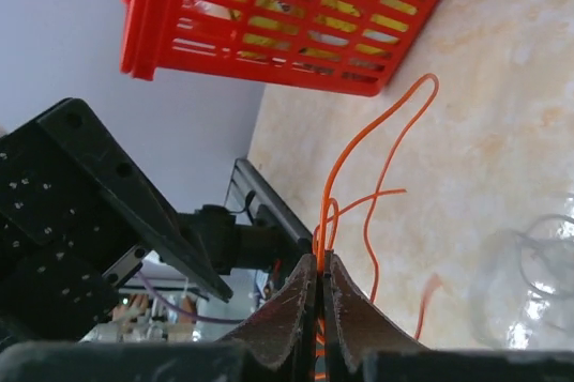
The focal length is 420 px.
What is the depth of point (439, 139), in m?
0.355
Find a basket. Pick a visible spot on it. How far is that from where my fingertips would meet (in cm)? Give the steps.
Where the fingertips would meet: pixel (322, 261), depth ~ 14.9 cm
Basket: pixel (313, 16), depth ~ 33.8 cm
Forward = object depth - fingertip depth = 33.8 - 14.9 = 18.9 cm
Right of the fingertips ~ -1.2 cm
Down from the fingertips ~ -17.2 cm
Straight-line distance = sqrt(forward**2 + right**2 + down**2) = sqrt(18.9**2 + (-1.2)**2 + (-17.2)**2) = 25.6 cm
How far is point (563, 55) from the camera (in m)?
0.266
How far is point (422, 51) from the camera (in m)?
0.390
